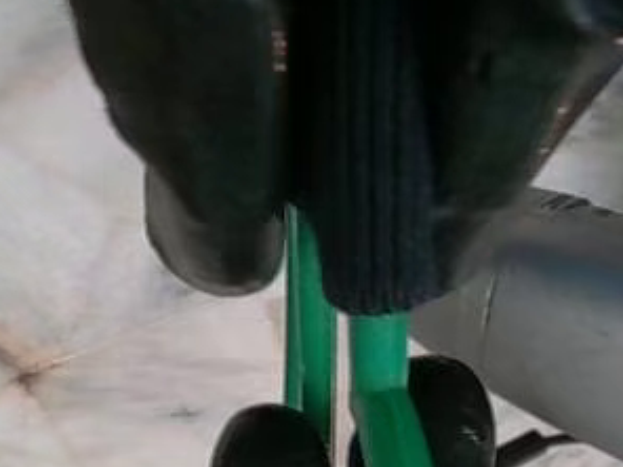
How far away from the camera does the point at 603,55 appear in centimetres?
6.4

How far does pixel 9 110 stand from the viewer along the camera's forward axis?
834 mm

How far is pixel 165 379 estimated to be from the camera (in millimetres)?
1062

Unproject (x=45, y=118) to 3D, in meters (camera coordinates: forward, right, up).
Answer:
(0.848, -0.269, 0.114)

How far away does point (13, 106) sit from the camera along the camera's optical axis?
32.75 inches

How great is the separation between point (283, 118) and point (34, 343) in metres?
0.980

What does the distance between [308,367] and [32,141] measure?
0.814m

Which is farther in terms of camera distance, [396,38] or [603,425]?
[603,425]

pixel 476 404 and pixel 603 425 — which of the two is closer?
pixel 476 404

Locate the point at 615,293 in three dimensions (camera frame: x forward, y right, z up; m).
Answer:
(0.302, 0.106, -0.022)

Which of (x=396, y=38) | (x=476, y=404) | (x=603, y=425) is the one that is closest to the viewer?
(x=396, y=38)

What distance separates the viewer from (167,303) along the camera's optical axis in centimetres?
100.0

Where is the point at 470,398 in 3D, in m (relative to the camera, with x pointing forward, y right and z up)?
(0.106, 0.020, -0.021)

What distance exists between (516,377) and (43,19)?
2.070 feet

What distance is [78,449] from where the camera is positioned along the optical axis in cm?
108.3

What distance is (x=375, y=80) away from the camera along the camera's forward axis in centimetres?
6.3

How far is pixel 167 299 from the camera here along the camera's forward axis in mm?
997

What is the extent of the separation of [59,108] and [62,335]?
284 mm

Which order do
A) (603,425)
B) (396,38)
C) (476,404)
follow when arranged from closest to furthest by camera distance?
(396,38) < (476,404) < (603,425)

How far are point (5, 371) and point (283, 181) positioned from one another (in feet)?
3.282

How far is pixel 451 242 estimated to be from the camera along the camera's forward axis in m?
0.072

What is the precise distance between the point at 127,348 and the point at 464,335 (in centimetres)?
73.4
